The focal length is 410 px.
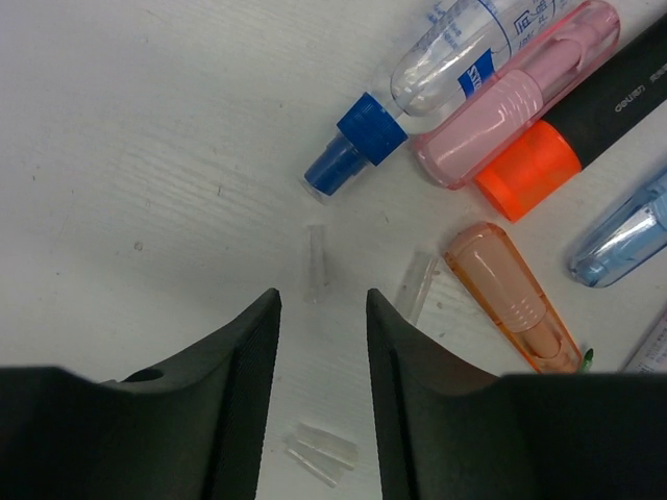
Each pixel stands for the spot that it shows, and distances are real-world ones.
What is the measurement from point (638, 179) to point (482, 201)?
6.5cm

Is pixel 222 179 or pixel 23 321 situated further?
pixel 23 321

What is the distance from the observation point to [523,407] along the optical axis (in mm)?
33

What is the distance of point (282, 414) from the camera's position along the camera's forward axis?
0.206 metres

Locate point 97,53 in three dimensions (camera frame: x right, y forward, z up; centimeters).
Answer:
(-9.8, 16.2, 8.1)

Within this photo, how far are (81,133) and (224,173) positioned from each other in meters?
0.063

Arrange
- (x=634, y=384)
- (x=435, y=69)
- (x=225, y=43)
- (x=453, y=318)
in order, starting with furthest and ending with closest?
(x=453, y=318) → (x=225, y=43) → (x=435, y=69) → (x=634, y=384)

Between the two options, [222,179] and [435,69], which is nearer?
[435,69]

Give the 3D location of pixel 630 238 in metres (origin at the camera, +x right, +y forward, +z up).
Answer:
(0.118, 0.164, 0.006)

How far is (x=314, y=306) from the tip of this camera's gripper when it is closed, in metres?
0.041

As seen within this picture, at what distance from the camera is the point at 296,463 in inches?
8.44

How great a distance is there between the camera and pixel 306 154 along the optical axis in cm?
17.0

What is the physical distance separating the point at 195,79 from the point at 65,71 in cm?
5.4

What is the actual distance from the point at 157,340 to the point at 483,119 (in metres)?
0.176

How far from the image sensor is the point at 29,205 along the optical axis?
18.0 centimetres

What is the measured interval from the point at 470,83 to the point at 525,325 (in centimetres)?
10.3

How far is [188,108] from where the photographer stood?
167mm

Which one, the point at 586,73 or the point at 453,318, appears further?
the point at 453,318

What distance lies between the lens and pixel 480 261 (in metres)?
0.167

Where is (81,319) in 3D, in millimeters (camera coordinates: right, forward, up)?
(-126, 195, -32)

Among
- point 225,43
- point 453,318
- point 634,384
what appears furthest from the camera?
point 453,318

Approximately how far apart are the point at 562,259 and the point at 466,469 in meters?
0.158

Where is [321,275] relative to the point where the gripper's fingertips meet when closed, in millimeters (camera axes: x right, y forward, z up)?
(0, 37, 14)

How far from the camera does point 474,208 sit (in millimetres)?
174

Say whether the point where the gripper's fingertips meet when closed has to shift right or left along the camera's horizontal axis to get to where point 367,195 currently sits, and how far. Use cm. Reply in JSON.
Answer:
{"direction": "right", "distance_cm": 2.0}

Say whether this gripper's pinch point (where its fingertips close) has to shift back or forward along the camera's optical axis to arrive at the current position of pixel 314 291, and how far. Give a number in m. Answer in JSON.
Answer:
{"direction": "forward", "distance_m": 0.039}

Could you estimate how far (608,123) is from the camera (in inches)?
5.86
